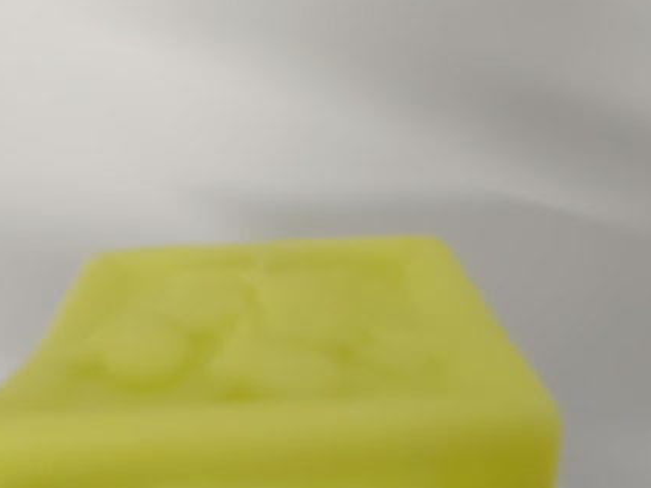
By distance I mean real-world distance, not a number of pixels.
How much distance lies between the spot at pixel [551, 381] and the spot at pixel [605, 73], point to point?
66 millimeters.
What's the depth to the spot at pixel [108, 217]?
159 millimeters.
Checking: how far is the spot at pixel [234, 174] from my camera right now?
157 millimeters.
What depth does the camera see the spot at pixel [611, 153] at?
160 millimeters.
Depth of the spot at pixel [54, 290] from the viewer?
162 millimeters.
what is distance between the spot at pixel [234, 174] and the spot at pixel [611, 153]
76 millimeters.
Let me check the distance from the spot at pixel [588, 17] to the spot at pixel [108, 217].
102 millimeters.
